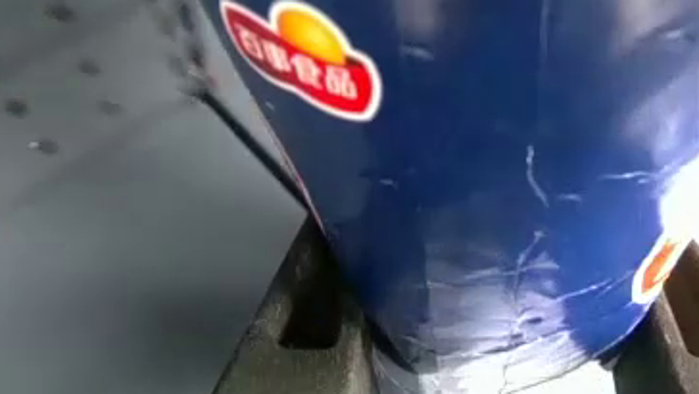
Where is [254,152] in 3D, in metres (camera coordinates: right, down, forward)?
(-0.034, -0.017, 0.245)

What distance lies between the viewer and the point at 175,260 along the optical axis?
22.3cm

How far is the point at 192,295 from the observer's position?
218mm

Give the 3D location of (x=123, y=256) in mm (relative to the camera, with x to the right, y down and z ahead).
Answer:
(-74, 20, 223)

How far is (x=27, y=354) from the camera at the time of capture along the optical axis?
208 mm

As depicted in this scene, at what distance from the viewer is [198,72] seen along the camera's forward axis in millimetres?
253

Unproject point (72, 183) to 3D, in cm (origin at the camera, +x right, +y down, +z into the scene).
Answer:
(-9.5, -0.5, 23.3)

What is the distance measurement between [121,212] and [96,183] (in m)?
0.015

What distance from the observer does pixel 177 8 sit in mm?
227

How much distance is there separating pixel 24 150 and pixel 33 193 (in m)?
0.016

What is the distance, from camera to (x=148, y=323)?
0.698 feet

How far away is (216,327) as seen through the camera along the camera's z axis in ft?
0.703

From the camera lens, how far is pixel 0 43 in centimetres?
19.3

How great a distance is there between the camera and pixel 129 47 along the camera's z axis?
0.736ft
